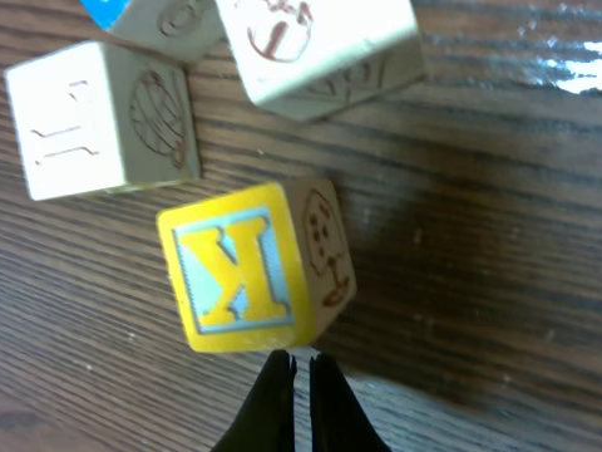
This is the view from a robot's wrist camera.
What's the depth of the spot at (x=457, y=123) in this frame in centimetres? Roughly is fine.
Approximately 9 centimetres
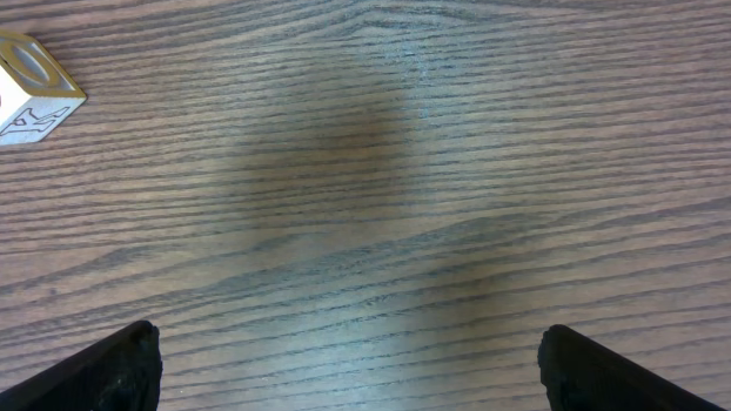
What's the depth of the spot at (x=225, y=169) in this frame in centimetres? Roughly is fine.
Approximately 16 centimetres
